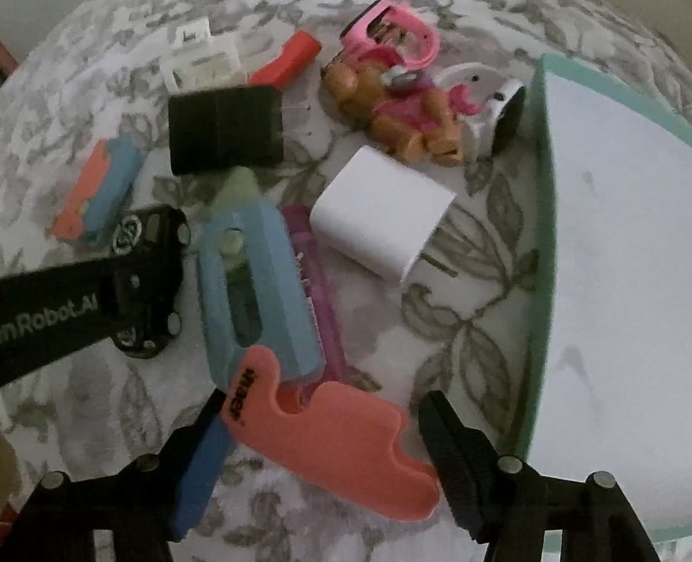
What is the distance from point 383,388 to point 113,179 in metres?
0.178

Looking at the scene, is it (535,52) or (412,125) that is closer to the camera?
(412,125)

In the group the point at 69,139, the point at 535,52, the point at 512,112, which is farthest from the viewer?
the point at 69,139

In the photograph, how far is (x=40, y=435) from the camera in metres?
0.130

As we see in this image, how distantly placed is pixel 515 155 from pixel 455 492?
0.158 m

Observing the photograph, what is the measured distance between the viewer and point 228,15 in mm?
227

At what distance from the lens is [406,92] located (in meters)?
0.128

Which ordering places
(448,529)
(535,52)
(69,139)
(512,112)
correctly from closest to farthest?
1. (448,529)
2. (512,112)
3. (535,52)
4. (69,139)

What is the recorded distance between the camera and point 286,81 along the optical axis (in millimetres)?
174

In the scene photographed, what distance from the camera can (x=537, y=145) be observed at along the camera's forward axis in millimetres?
155

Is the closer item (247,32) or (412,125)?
(412,125)

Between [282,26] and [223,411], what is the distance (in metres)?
0.262

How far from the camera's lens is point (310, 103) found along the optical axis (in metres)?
0.178

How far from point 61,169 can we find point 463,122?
0.276 meters

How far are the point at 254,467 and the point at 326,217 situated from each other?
4.06 inches

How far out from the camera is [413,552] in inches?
4.17

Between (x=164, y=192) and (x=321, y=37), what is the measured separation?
5.96 inches

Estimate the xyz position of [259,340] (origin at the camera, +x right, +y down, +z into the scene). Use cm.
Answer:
(-2.6, 1.8, 10.0)

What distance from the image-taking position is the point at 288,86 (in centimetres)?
18.4

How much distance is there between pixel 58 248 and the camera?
16.8cm

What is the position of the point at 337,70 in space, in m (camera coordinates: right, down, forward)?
(-0.002, -0.096, 0.138)

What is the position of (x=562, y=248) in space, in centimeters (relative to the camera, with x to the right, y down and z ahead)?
(10.0, -1.6, 13.7)
